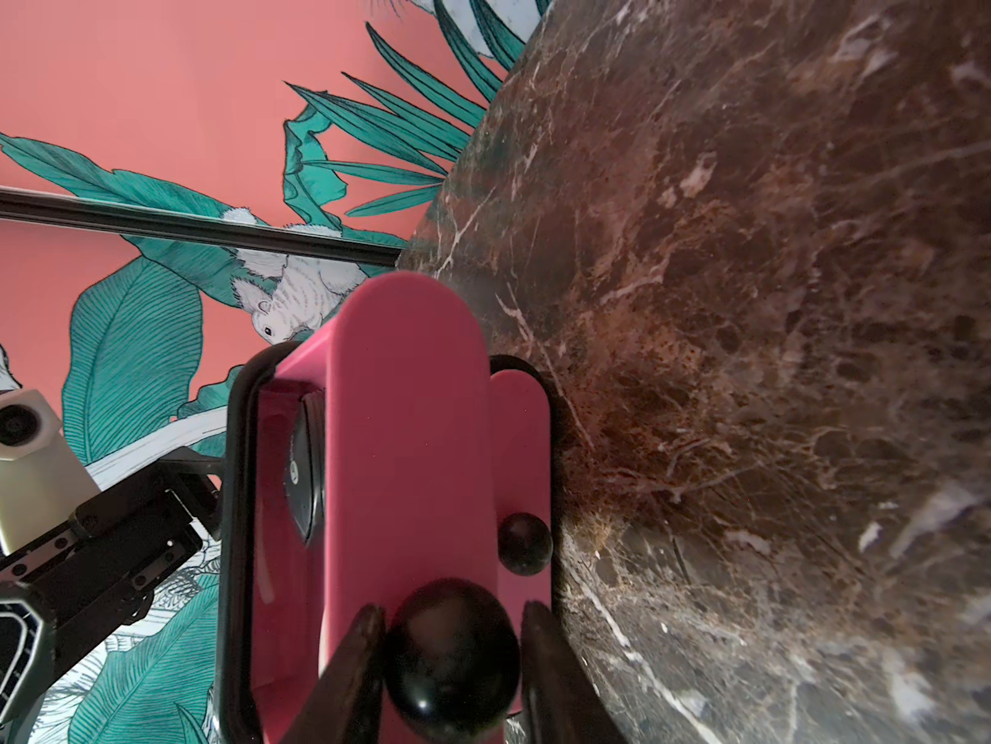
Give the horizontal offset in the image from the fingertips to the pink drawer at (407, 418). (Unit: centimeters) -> Approximately 1.1cm to the left.
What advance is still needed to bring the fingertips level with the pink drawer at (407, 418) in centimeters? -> Still 2.6cm.
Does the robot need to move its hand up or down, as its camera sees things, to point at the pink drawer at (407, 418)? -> Move the hand up.
